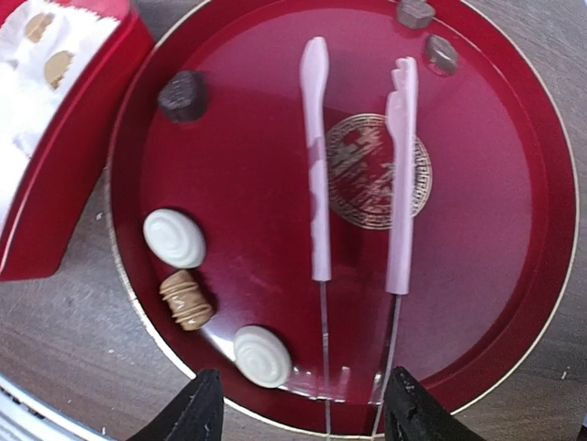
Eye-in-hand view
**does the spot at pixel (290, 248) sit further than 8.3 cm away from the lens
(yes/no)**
Yes

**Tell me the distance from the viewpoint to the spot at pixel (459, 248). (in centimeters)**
Approximately 17 cm

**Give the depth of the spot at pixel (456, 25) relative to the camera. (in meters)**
Approximately 0.18 m

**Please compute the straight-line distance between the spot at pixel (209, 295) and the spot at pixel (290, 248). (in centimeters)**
Approximately 5 cm

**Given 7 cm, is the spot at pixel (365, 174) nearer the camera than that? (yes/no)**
No

